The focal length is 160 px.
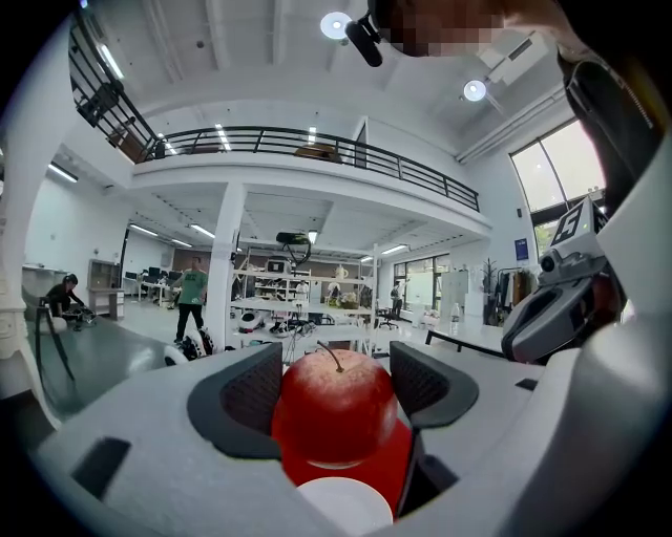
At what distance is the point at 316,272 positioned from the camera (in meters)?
7.146

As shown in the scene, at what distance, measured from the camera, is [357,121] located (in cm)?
355.9

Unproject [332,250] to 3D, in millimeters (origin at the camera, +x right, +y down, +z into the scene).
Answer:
(-56, -235, 2207)

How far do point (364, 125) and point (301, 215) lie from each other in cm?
272.4

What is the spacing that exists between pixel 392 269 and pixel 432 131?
15.926 ft

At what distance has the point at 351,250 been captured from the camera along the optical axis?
2.250 m

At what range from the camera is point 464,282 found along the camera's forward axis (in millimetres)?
3429

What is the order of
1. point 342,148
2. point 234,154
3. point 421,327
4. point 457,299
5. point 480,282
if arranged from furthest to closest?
point 421,327, point 457,299, point 480,282, point 342,148, point 234,154

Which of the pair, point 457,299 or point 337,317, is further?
point 457,299

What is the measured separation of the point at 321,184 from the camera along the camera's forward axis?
6.983 ft

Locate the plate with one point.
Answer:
(342, 512)

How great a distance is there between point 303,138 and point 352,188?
1.600m

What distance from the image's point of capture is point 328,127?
3857 millimetres

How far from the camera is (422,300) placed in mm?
5499

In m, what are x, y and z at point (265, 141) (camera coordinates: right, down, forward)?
(-1.321, -2.342, 2.340)

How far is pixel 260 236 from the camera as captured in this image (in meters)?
5.206

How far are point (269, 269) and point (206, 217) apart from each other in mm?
3338

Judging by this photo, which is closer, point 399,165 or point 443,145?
point 399,165
